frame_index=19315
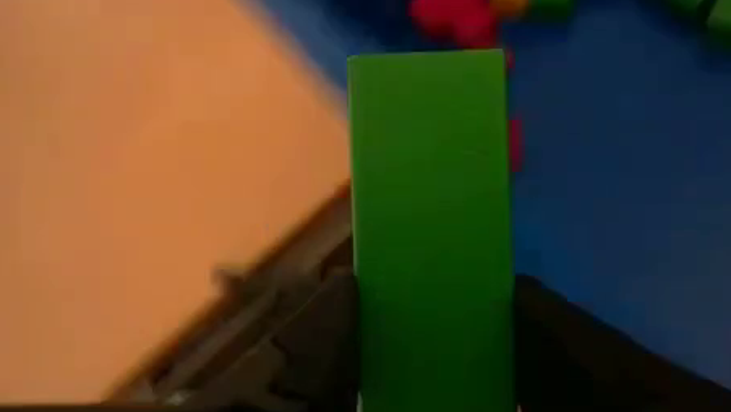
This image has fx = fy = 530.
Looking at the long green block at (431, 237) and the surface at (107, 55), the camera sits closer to the long green block at (431, 237).
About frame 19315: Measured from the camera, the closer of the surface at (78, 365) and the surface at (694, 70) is the surface at (694, 70).
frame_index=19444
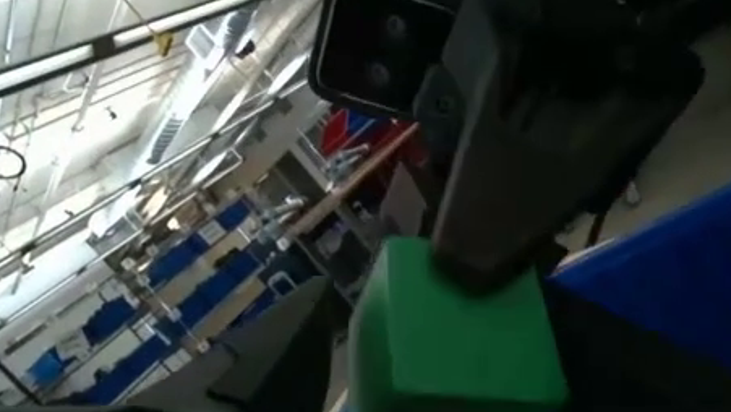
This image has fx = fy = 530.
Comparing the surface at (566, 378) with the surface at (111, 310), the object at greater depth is the surface at (111, 310).
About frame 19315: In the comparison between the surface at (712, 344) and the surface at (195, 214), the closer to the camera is the surface at (712, 344).
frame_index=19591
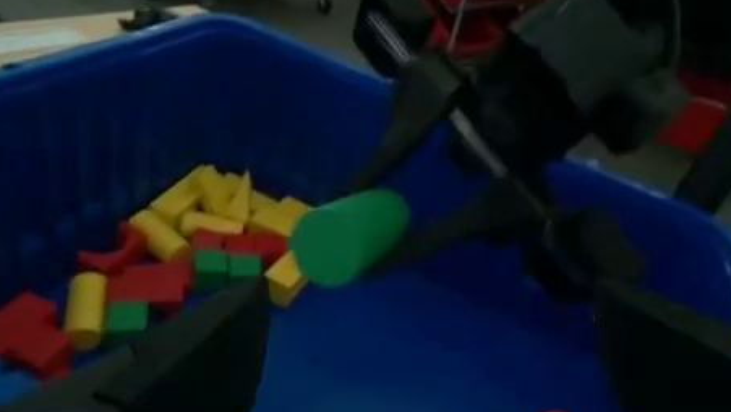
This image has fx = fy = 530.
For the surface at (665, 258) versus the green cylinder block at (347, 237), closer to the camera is the green cylinder block at (347, 237).
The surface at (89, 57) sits 413 mm from the camera.
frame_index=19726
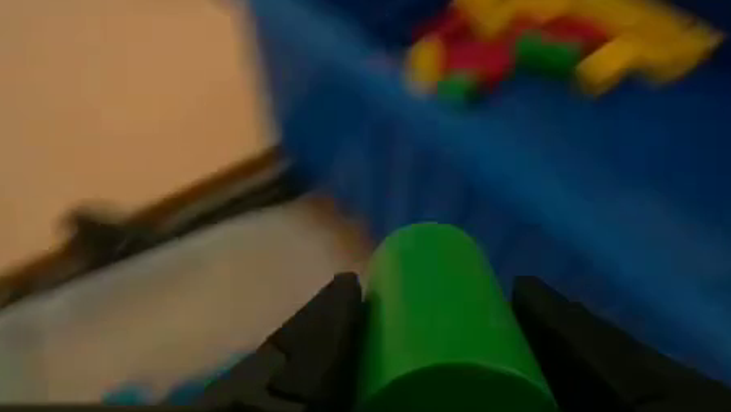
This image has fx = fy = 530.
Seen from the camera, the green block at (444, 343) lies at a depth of 68 mm.
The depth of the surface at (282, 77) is 343 mm.
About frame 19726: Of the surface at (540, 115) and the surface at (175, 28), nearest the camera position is the surface at (540, 115).
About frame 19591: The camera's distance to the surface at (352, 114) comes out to 532 mm.
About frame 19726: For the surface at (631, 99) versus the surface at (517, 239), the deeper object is the surface at (631, 99).
